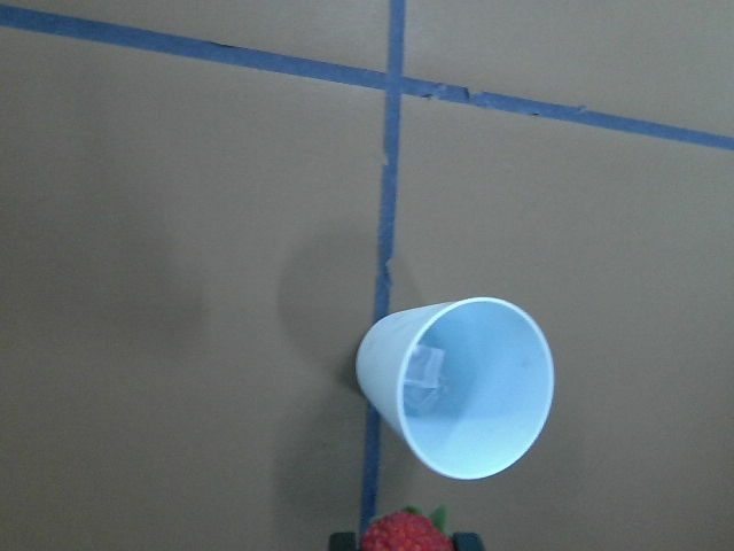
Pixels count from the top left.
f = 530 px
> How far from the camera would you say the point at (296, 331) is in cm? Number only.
28.5
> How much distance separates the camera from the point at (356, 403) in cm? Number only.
29.6
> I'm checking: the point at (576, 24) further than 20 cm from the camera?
yes
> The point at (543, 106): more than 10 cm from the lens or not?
yes
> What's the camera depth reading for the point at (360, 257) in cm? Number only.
29.7
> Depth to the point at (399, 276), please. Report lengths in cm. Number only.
30.6
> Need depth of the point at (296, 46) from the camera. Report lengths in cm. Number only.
28.5
